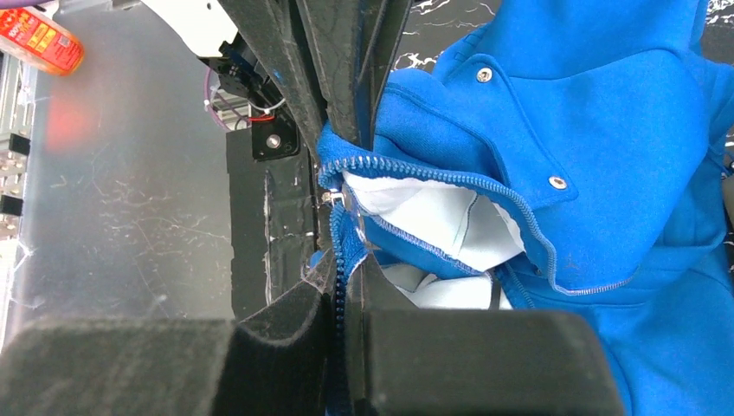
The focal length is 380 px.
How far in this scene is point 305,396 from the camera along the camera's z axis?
6.0cm

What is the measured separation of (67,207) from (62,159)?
0.288 ft

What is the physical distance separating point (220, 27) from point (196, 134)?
0.745ft

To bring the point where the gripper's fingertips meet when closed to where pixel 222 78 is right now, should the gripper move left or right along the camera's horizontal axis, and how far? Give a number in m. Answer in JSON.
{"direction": "left", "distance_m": 0.162}

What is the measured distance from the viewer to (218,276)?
1.664ft

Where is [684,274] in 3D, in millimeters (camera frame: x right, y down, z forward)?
(315, 62, 369)

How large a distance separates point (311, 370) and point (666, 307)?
43.7 cm

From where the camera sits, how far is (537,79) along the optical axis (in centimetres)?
39.3

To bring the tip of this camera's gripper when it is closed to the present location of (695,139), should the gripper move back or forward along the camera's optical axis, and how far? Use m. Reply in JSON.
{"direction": "forward", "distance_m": 0.155}

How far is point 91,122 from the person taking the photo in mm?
622

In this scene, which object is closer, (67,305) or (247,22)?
(247,22)

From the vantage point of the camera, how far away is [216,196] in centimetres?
53.6

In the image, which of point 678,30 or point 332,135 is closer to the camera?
point 332,135

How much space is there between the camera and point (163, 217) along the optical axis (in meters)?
0.549

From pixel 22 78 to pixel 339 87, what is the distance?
2.857 ft

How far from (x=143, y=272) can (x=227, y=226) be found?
0.145 m

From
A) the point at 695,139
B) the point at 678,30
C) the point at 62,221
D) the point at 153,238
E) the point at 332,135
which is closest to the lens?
the point at 332,135

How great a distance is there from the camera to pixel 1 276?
1.938 feet

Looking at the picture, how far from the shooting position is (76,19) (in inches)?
26.91

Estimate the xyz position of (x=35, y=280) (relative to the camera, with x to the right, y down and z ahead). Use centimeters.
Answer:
(-51.6, 10.6, 57.7)

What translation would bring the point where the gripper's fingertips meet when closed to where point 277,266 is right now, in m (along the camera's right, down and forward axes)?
(-0.111, 0.054, 0.344)

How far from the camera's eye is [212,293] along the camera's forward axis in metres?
0.504

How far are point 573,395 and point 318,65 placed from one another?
103mm

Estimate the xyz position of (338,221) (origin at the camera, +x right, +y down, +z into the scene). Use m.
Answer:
(-0.010, 0.003, 0.127)

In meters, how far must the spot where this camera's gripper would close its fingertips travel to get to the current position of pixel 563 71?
0.365

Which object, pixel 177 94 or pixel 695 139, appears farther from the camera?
pixel 177 94

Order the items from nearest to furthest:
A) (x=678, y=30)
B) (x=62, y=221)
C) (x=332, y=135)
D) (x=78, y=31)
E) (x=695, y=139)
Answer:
(x=332, y=135) < (x=695, y=139) < (x=678, y=30) < (x=62, y=221) < (x=78, y=31)
